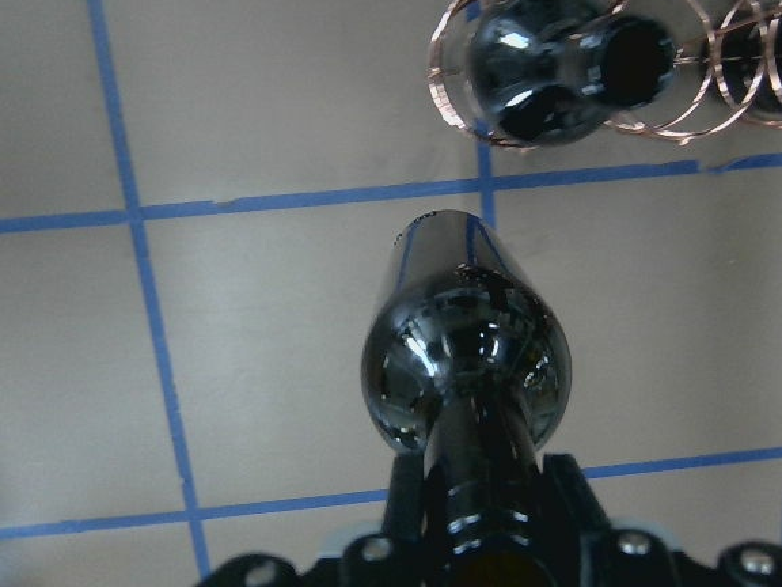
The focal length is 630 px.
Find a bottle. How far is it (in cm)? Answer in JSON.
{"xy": [557, 63], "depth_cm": 22.2}
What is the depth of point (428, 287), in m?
0.204
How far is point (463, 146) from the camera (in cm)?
43.4
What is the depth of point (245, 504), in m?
0.490
